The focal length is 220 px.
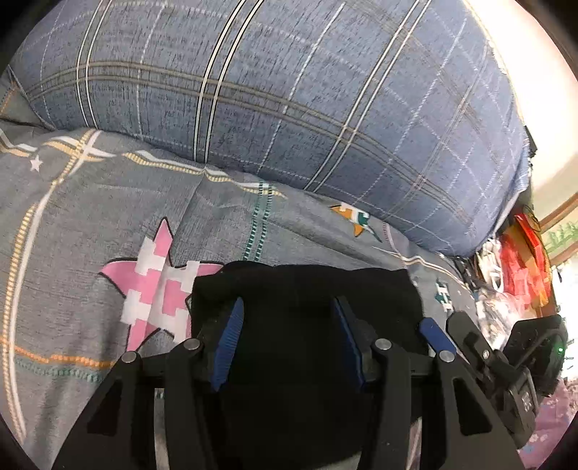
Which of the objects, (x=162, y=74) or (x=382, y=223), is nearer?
(x=162, y=74)

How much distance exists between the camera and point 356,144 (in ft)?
0.790

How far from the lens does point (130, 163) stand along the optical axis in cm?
17.0

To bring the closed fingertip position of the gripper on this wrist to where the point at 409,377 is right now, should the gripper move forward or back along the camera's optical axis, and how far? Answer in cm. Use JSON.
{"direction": "back", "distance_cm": 7.5}

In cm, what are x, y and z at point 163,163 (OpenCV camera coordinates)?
(-13.0, -8.4, 19.7)

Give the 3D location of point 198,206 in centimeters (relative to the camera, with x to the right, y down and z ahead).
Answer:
(-8.0, -3.4, 18.8)

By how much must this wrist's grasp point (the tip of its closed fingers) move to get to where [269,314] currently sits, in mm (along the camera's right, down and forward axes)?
(-10, 10, 3)

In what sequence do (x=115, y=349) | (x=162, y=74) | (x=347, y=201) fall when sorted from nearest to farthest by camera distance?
(x=115, y=349) → (x=162, y=74) → (x=347, y=201)

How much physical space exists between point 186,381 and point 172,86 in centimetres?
23.1

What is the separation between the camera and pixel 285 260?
8.11 inches

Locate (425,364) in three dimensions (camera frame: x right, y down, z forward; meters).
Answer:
(0.054, 0.047, 0.065)

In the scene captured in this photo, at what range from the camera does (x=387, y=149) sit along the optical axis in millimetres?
251

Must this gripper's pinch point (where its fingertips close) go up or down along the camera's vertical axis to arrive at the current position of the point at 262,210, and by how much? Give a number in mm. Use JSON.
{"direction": "up", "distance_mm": 68}

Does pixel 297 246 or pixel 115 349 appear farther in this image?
pixel 297 246

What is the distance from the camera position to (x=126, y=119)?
0.164 metres

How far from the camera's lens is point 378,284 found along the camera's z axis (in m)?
0.169

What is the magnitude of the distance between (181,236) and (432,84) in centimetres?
34.3

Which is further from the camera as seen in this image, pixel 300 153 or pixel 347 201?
pixel 347 201

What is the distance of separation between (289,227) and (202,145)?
0.440ft

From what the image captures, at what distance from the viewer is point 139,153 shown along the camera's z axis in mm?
183

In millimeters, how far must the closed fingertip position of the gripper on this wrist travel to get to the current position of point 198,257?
79

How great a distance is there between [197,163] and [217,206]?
72 mm

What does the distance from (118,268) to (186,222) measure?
74 mm

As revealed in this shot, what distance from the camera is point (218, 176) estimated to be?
225mm

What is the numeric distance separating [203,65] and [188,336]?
0.228 meters

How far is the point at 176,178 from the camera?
19.4 centimetres

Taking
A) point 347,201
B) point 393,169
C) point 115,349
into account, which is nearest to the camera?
point 115,349
